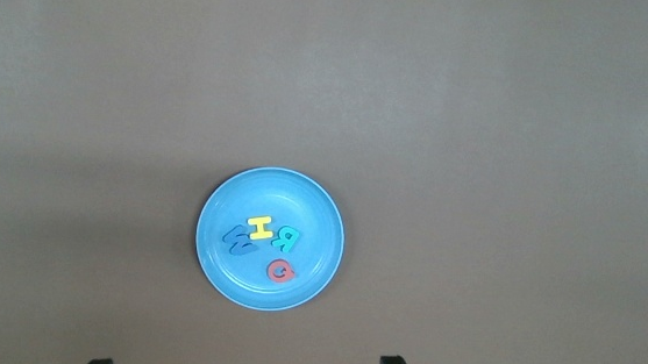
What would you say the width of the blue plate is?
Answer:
Roughly 196 millimeters.
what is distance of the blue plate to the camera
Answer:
Roughly 613 millimeters.
